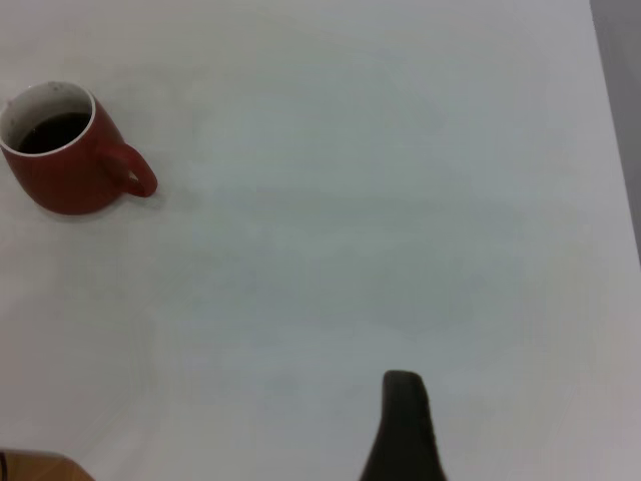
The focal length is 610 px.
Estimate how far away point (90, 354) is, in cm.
49.3
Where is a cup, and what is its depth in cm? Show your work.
Pixel: (65, 161)
Endpoints: (25, 192), (112, 122)
Size in pixels = √((112 - 25)² + (192 - 122)²) = 112 px
Physical size ≈ 9.8 cm
Depth = focal length × physical size / size in pixels = 610 × 9.8 / 112 = 53.4 cm
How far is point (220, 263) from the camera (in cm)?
53.1
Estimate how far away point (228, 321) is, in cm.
50.6
